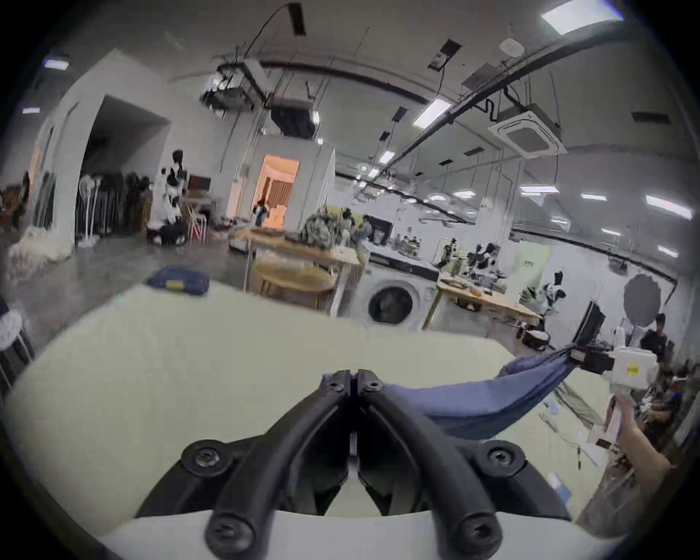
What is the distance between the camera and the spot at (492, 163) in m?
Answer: 4.68 m
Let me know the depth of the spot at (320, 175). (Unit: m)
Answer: 5.61 m
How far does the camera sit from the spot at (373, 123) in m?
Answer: 6.67 m
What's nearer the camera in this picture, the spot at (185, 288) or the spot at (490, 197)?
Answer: the spot at (185, 288)
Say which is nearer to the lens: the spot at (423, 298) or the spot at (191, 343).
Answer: the spot at (191, 343)
